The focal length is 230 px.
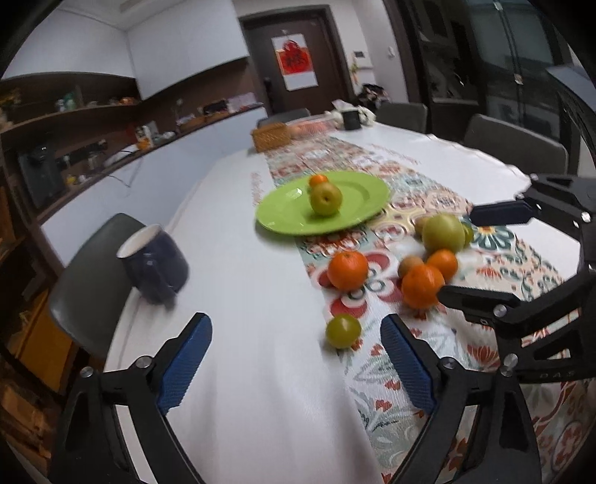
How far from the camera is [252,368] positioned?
7.08 inches

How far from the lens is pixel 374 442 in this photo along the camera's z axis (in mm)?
108

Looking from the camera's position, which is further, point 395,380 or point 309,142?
point 309,142

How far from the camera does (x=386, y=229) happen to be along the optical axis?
0.285m

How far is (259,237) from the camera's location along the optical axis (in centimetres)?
34.9

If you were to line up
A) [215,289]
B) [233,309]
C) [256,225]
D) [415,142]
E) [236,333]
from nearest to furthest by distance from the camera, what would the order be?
[236,333]
[233,309]
[215,289]
[256,225]
[415,142]

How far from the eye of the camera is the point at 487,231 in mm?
226

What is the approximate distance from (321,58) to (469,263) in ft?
8.647

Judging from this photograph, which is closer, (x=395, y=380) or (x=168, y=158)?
(x=395, y=380)

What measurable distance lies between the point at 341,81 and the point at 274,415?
8.964 feet

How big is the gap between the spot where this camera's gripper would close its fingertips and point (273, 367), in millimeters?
80

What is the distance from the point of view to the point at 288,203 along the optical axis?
400 mm

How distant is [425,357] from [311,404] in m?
0.109

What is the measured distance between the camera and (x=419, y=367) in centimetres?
6.9

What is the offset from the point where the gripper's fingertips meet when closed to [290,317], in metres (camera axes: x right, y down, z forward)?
(-0.004, 0.027, 0.085)

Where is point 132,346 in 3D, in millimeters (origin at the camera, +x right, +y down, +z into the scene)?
(-213, 122, 224)

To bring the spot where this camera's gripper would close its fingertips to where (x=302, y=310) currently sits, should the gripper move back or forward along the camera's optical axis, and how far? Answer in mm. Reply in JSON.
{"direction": "forward", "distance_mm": 89}

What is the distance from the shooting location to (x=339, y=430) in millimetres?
123

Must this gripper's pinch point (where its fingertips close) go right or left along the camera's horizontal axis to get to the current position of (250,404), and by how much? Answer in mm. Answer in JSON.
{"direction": "left", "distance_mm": 36}

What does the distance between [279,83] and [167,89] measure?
1.136 m

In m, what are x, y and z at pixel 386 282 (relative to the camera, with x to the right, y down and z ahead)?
(0.093, 0.029, 0.218)

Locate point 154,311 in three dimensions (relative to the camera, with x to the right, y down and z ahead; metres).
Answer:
(-0.196, 0.081, 0.270)

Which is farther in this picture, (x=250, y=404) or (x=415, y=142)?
(x=415, y=142)

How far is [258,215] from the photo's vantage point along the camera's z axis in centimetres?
35.9

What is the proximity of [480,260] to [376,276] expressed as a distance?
0.131 meters

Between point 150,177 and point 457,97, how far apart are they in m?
3.456

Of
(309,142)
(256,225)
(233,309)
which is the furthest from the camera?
(309,142)
